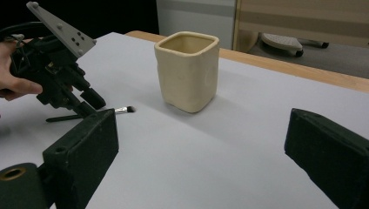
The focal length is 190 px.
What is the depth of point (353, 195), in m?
0.064
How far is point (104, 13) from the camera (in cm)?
138.2
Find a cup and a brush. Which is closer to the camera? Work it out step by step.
Cup: pixel (189, 71), depth ≈ 25.9 cm
Brush: pixel (123, 110), depth ≈ 33.6 cm
Depths: 25.9 < 33.6
Closer to the camera: cup
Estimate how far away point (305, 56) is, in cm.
171.6
